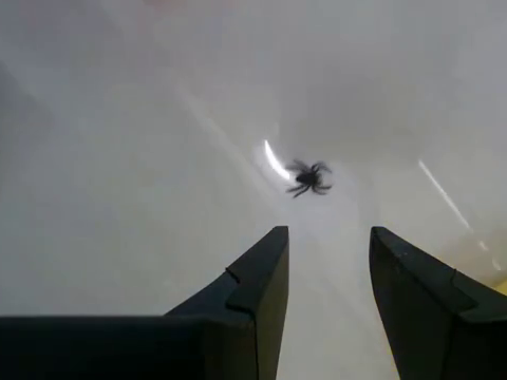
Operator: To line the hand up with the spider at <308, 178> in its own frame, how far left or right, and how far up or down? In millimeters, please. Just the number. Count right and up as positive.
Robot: (-7, -25)
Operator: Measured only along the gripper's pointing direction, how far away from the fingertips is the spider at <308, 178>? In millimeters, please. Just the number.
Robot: 142
